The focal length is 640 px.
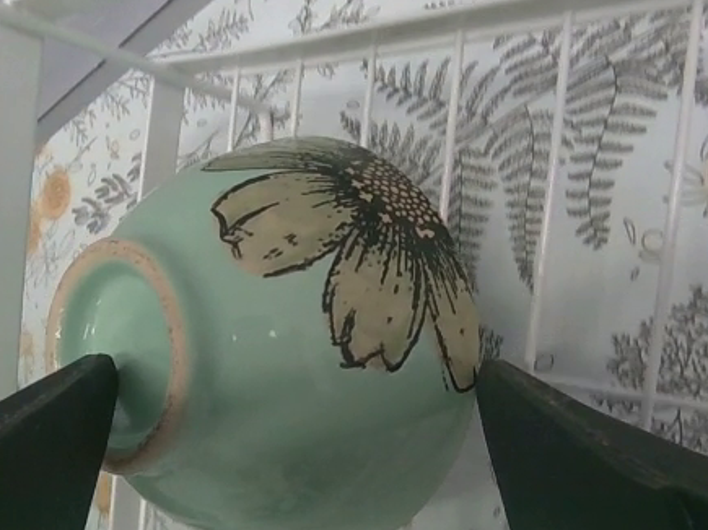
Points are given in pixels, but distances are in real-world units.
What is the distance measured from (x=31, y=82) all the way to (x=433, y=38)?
4.40 inches

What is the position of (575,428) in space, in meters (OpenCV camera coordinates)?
(0.034, 0.025, 0.101)

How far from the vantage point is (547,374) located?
0.191 meters

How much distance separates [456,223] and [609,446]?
12.3 centimetres

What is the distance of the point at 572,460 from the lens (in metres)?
0.099

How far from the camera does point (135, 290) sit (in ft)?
0.420

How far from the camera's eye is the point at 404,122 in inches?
8.77

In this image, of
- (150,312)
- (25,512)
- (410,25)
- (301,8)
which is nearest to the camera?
(25,512)

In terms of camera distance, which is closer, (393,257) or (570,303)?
(393,257)

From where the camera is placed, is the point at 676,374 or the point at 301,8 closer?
the point at 676,374

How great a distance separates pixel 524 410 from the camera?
0.120 metres

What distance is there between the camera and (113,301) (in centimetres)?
13.3

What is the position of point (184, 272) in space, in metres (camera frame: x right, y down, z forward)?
(-0.033, 0.001, 0.121)

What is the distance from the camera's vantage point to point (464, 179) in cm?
21.0

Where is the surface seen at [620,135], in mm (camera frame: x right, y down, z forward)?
(74, -36, 184)

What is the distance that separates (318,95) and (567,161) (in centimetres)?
9.8

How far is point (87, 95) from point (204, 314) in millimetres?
262

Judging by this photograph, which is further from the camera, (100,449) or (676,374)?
(676,374)

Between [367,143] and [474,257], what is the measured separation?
0.058 metres

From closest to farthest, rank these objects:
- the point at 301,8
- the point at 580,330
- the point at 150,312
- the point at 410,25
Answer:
the point at 150,312 → the point at 410,25 → the point at 580,330 → the point at 301,8

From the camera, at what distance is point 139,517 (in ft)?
0.742

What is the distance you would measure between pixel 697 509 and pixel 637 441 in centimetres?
2.7

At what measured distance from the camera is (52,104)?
34.8 cm
